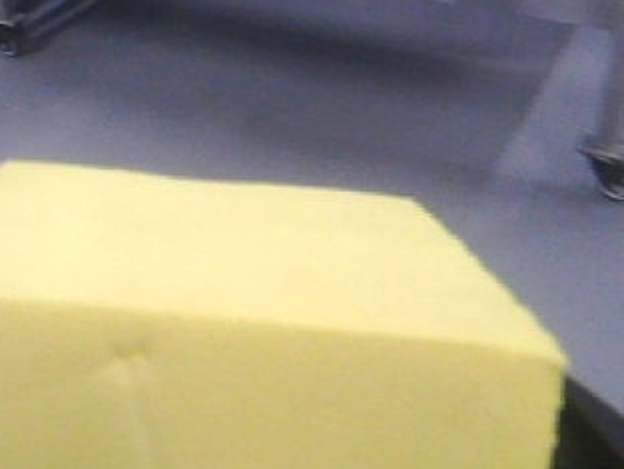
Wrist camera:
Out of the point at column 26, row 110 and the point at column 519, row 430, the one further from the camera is the point at column 26, row 110.
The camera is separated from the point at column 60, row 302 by 0.08 meters.
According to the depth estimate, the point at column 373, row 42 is 2.43 meters from the camera.
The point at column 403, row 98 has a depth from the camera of 2.22 meters.
